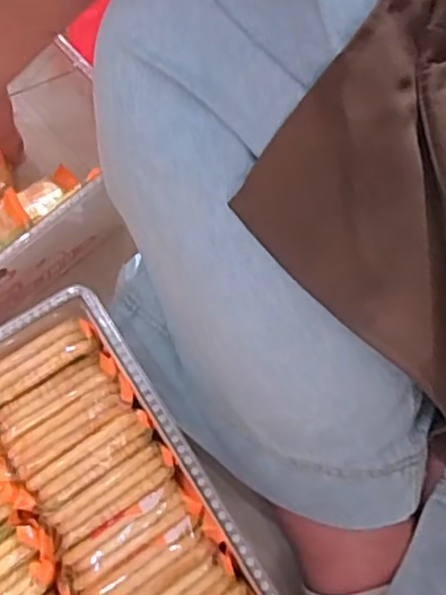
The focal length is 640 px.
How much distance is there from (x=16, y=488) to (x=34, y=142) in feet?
1.035

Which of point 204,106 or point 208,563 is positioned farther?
point 208,563

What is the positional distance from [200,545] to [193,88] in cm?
25.9

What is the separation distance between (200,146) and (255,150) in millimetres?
27

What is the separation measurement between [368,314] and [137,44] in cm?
17.7

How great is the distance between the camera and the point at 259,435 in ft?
1.264

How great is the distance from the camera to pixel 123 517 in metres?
0.387

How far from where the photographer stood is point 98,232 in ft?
1.662

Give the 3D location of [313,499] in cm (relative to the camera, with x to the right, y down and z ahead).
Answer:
(5.1, 11.7, 39.5)

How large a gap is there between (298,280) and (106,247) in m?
0.250

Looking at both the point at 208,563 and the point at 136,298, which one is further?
the point at 136,298

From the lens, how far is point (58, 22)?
0.369 meters

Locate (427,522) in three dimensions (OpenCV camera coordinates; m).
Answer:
(0.124, 0.137, 0.427)

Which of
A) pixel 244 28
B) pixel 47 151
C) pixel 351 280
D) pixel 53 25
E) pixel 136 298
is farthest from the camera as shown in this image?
pixel 47 151

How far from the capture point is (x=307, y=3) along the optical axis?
0.983 ft

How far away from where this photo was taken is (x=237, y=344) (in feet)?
1.162

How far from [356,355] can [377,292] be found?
39mm

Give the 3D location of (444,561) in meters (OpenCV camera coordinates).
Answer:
(0.130, 0.156, 0.416)

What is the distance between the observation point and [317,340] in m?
0.342

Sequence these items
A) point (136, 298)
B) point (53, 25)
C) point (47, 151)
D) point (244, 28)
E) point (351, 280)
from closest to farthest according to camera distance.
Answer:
point (244, 28)
point (351, 280)
point (53, 25)
point (136, 298)
point (47, 151)

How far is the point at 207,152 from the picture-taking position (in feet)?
1.027

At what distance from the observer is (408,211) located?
0.325 metres

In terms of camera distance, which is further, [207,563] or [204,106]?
[207,563]
